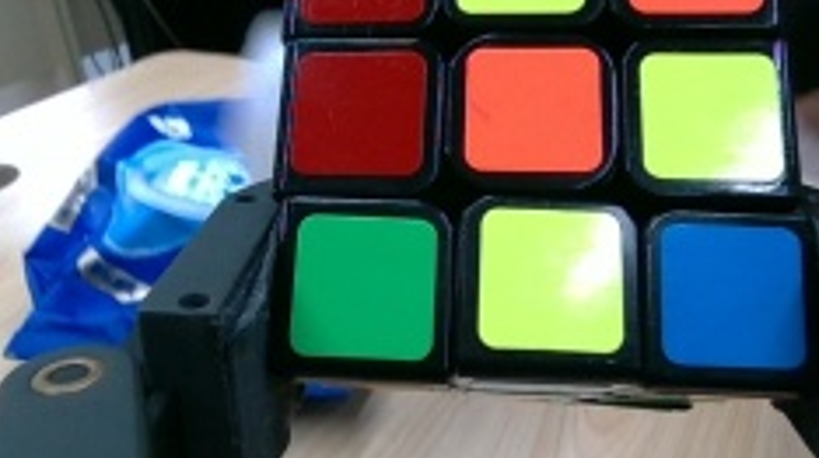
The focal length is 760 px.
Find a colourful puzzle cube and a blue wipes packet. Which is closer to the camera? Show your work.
Colourful puzzle cube: pixel (540, 131), depth ≈ 8.8 cm
Blue wipes packet: pixel (134, 229), depth ≈ 28.8 cm
Depths: 8.8 < 28.8
Closer to the camera: colourful puzzle cube
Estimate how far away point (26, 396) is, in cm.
6.8
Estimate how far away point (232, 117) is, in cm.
39.6
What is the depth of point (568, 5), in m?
0.09
